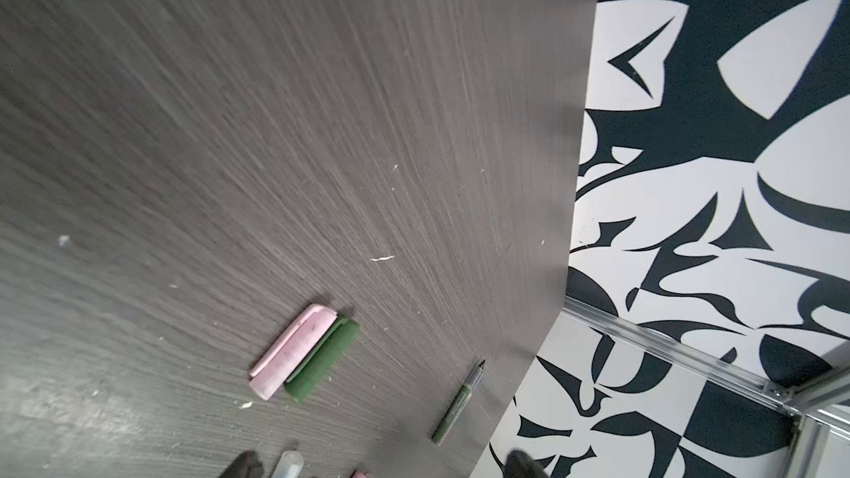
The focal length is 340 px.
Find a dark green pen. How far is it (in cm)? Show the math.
Location: (474, 379)
Endpoints: (435, 443), (484, 360)
Size in the image = sqrt((484 - 435)^2 + (443 - 360)^2) = 96 px
True size ≈ 12.6 cm
Distance from the camera = focal length * true size / size in the image = 340 * 12.6 / 96 = 44.6 cm
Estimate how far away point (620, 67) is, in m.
0.404
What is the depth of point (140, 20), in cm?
10.3
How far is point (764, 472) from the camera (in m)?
0.627
